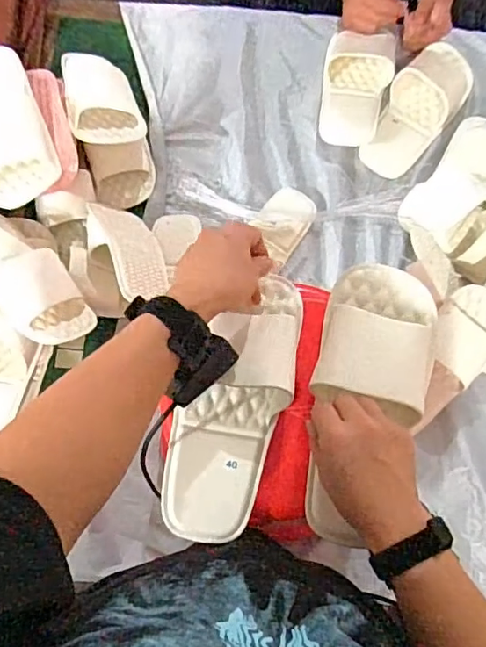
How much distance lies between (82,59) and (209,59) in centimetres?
21.6

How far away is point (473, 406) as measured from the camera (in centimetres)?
79.0

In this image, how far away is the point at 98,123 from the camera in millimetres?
846

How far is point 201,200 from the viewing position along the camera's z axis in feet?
2.97

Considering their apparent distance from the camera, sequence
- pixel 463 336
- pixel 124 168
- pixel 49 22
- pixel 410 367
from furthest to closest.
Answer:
pixel 49 22 → pixel 124 168 → pixel 463 336 → pixel 410 367

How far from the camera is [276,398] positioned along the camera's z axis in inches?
21.01

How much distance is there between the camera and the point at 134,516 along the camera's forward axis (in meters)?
0.72

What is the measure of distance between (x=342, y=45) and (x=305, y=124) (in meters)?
0.17

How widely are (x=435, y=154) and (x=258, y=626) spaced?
87.9 centimetres

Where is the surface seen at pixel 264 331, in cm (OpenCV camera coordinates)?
(2.1, 1.0, 53.4)

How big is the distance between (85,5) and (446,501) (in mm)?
1016

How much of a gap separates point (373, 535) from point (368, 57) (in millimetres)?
870

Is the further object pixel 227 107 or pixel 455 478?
pixel 227 107

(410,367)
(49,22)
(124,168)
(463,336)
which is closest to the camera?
(410,367)

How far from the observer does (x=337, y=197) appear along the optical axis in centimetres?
92.5

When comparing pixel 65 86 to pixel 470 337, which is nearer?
pixel 470 337

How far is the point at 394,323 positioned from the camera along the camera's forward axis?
0.53 metres

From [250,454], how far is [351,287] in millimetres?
196

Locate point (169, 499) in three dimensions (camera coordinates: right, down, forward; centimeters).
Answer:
(-7.0, 16.7, 49.6)

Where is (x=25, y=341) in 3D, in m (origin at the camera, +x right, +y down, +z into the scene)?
(-0.286, 0.027, 0.720)

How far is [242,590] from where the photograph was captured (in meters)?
0.33

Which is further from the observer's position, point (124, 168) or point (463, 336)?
point (124, 168)

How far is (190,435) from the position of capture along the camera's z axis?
1.686 ft
